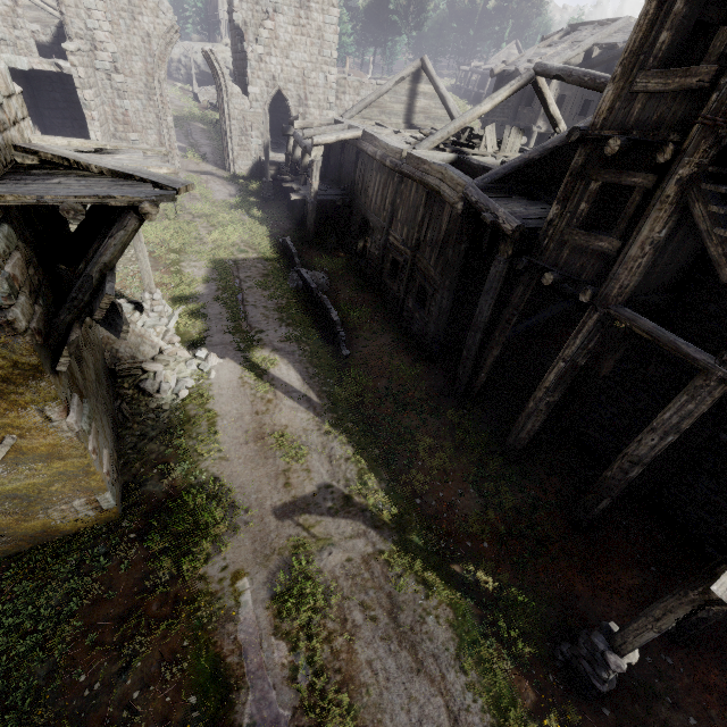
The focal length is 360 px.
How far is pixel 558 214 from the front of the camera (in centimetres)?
857

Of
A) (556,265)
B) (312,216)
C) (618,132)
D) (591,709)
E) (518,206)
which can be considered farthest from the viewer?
(312,216)

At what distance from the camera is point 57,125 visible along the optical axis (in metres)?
21.0

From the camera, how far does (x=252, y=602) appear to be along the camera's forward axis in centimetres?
693

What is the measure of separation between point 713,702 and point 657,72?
11.5 meters

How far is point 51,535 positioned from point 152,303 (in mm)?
7564

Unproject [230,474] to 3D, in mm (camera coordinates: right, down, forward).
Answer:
(-3282, 2723, 8938)

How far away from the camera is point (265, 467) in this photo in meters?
9.21

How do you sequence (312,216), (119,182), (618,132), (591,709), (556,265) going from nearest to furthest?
(119,182) < (591,709) < (618,132) < (556,265) < (312,216)

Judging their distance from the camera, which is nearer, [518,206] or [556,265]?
[556,265]

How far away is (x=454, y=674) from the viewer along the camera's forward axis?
6480mm

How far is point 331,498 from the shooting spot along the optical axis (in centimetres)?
880

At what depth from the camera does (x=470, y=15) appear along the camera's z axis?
62.5 m

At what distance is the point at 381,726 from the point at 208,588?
12.5 ft

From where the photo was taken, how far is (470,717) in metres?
6.05

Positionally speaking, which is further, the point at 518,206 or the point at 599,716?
the point at 518,206

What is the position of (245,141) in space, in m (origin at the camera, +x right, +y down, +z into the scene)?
(-8.24, -15.56, 25.47)

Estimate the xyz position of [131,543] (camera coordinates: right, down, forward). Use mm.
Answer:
(-4843, 3754, 7578)

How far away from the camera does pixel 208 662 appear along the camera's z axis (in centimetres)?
626

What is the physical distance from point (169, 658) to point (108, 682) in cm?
91

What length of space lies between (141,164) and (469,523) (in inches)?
417

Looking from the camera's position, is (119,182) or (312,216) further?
(312,216)

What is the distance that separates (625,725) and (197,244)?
2067cm
